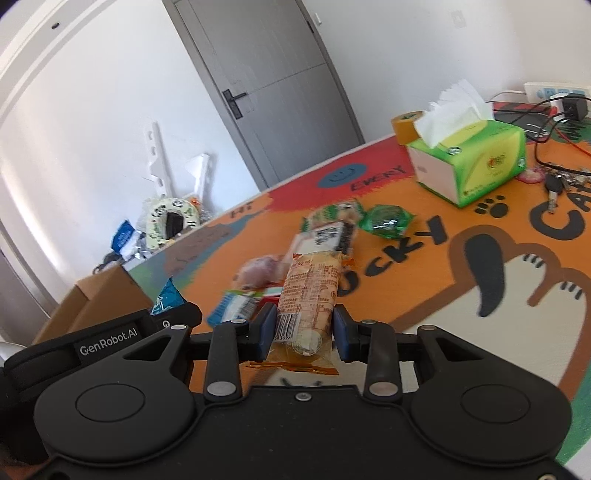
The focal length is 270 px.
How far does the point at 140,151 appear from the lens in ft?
5.447

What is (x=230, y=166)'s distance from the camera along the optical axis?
6.084 feet

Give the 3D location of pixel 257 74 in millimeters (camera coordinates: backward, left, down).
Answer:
(-1601, 314, -1139)

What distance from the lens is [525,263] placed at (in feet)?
0.564

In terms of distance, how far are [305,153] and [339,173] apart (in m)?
1.518

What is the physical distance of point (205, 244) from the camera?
49.0cm

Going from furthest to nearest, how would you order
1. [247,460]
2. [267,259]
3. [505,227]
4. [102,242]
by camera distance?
[102,242] → [267,259] → [505,227] → [247,460]

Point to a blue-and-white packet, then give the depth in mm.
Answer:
[236, 307], 251 mm

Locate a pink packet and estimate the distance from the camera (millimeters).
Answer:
(259, 271), 293 millimeters

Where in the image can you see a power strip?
(554, 88)

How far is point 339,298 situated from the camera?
0.797 feet

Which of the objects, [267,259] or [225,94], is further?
[225,94]

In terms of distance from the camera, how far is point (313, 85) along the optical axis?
170.0 cm

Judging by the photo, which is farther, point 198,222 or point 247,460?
point 198,222

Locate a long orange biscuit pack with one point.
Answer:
(310, 292)

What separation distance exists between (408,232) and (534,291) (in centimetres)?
14.7

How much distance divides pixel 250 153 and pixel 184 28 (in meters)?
1.087

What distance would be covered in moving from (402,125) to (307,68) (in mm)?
1546

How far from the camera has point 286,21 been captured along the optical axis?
4.752 ft

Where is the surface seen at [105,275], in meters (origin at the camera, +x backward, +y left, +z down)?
(-0.303, 0.268, 0.044)

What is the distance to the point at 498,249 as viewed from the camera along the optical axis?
7.84 inches
